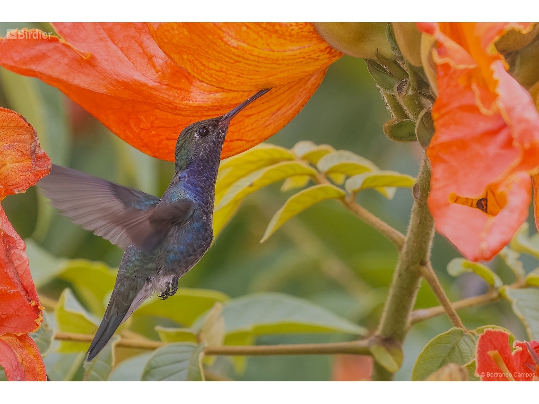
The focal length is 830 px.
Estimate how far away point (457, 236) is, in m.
0.197
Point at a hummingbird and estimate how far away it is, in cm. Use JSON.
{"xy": [147, 220], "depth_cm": 24.1}
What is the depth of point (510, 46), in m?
0.214
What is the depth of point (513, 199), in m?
0.192
